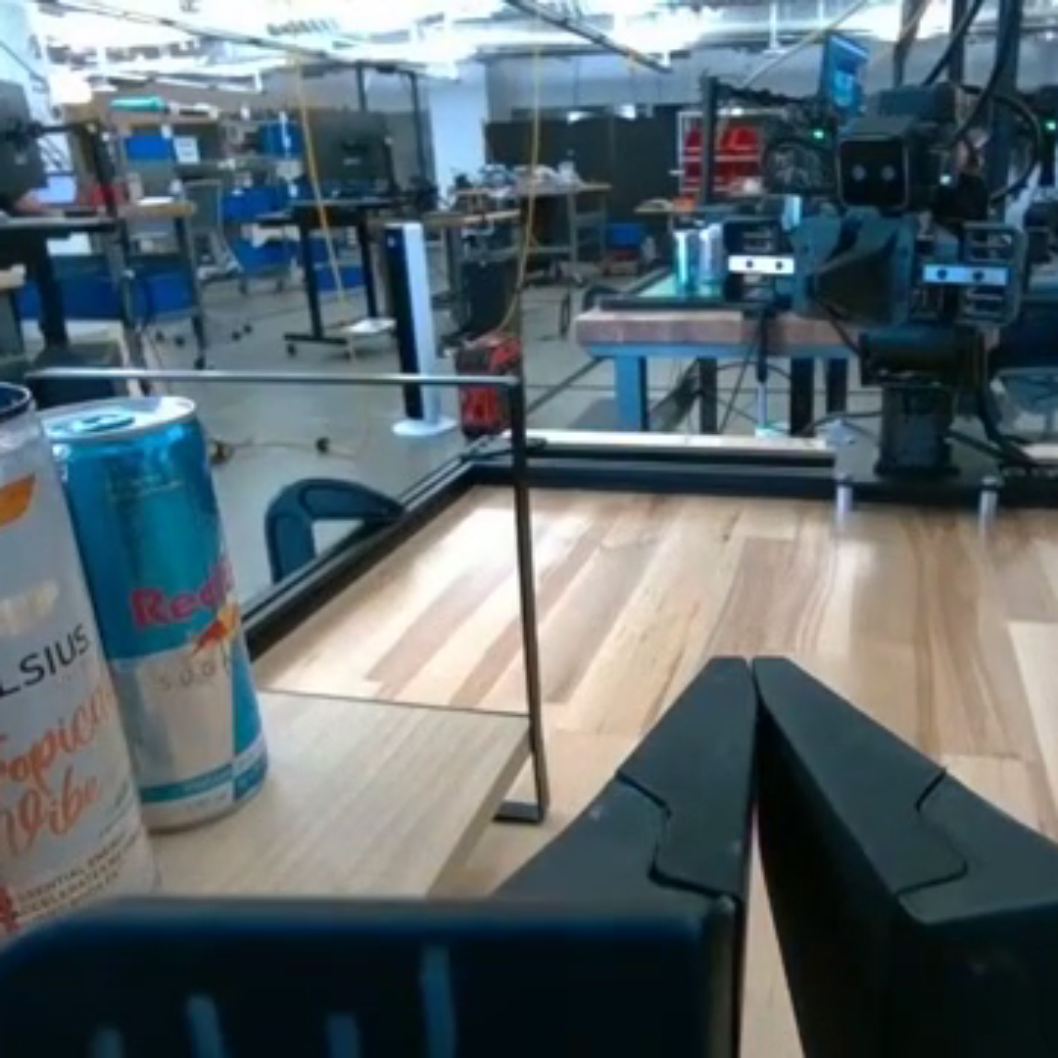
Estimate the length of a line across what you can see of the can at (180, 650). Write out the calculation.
True size ~ 13.9 cm
Edges: (117, 400), (222, 813)
Apparent size = sqrt((222 - 117)**2 + (813 - 400)**2) = 426 px
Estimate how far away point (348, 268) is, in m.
5.037
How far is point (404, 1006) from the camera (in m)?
0.036
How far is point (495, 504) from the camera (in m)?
0.774
